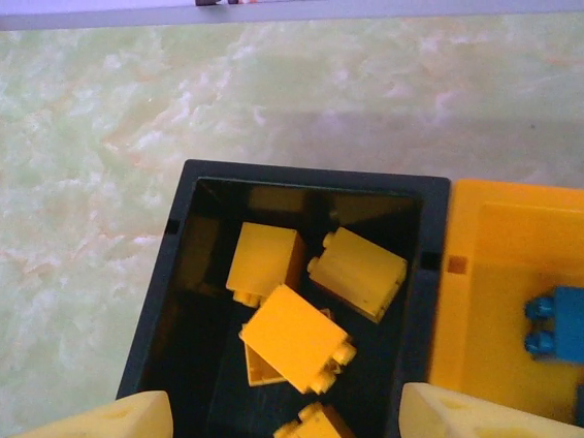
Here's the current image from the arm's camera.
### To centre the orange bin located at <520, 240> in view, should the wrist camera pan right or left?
right

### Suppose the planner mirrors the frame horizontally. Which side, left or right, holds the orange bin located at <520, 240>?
left

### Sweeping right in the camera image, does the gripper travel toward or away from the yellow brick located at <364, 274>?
toward

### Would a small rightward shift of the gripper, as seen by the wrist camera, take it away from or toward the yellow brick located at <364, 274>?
toward

